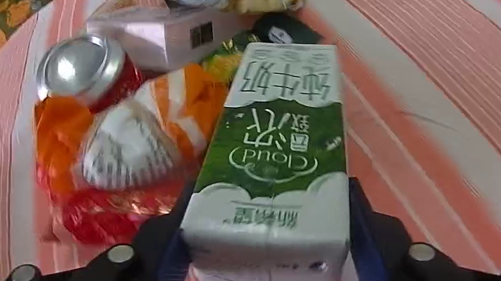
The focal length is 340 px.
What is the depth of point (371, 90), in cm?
20.0
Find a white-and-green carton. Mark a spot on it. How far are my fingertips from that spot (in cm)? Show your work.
Where the fingertips would meet: at (273, 195), depth ≈ 13.1 cm
White-and-green carton: at (266, 220), depth ≈ 9.2 cm
Ahead = object depth - fingertip depth = 9.2 - 13.1 = -3.9 cm
Right of the fingertips ≈ -0.2 cm
Down from the fingertips ≈ -0.3 cm
Straight-line distance = √(ahead² + right² + down²) = √((-3.9)² + (-0.2)² + (-0.3)²) = 3.9 cm
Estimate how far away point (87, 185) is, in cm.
14.6
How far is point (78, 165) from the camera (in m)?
0.14
